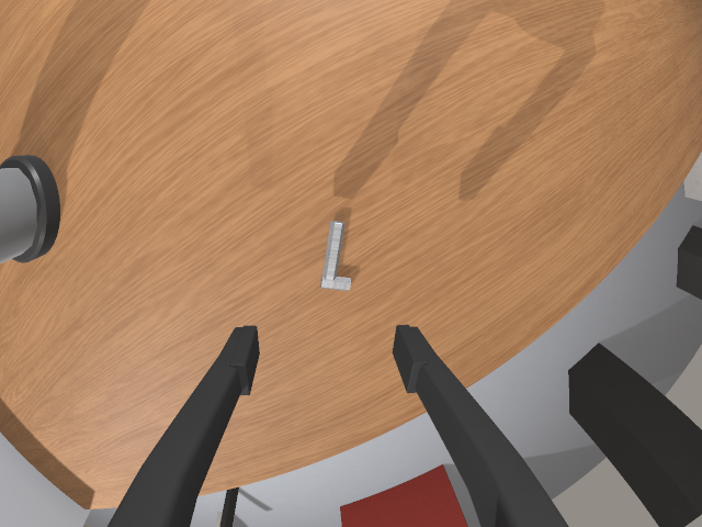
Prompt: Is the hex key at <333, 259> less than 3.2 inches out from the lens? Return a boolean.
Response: false

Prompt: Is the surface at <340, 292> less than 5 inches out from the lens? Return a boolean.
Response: false

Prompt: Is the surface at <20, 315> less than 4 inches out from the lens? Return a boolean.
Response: false

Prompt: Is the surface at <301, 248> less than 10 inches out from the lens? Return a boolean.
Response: true

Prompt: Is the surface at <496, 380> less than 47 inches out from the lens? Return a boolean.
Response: false

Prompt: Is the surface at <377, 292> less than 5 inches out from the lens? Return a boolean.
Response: false

